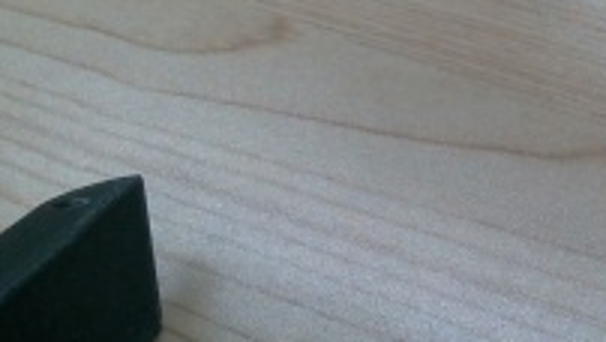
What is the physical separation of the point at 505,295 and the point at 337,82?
4.7cm

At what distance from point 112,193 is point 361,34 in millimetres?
57

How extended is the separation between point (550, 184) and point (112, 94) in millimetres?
77

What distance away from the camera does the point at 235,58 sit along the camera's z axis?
120mm

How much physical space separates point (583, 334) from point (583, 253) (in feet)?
0.041

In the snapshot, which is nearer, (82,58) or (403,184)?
(403,184)

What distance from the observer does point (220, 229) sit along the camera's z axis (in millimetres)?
106

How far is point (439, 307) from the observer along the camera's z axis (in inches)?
3.73

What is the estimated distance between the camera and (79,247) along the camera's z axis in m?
0.074

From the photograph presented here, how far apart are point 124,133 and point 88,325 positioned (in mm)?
48

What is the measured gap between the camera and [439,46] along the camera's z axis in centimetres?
11.5

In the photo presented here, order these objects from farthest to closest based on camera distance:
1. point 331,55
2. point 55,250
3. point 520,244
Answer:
point 331,55
point 520,244
point 55,250

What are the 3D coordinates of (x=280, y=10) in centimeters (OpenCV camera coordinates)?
(-0.4, -3.0, 12.4)

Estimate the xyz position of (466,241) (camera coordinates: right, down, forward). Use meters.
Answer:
(0.025, 0.011, 0.098)

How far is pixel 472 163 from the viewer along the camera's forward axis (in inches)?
4.08

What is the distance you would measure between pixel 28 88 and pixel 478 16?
0.266 ft

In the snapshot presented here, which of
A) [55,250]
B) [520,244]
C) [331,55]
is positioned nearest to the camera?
[55,250]

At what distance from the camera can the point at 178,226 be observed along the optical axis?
0.108 metres

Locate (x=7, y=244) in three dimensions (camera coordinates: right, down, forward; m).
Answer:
(-0.029, 0.007, 0.073)

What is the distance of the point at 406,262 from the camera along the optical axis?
99mm

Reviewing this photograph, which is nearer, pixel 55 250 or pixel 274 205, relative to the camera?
pixel 55 250

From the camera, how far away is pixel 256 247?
0.104 meters
